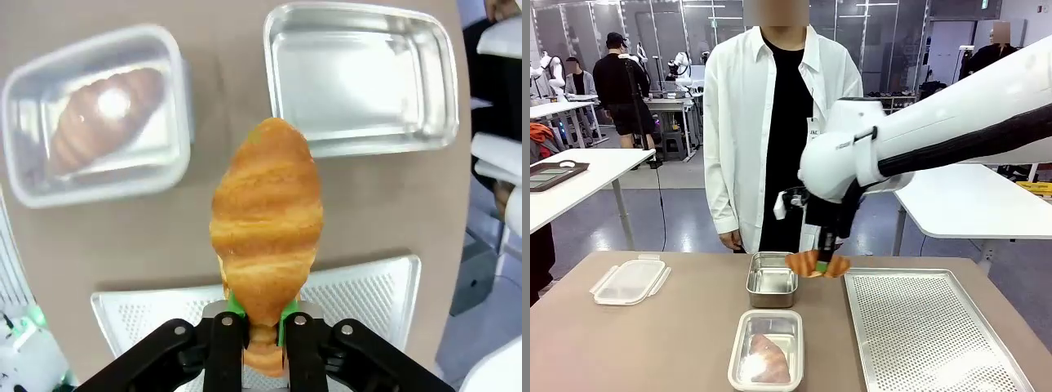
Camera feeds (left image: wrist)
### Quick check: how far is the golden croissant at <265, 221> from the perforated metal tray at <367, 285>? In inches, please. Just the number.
10.9

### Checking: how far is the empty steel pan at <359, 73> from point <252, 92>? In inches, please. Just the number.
4.4

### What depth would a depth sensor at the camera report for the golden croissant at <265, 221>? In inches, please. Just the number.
4.4

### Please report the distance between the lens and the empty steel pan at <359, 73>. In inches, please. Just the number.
10.7

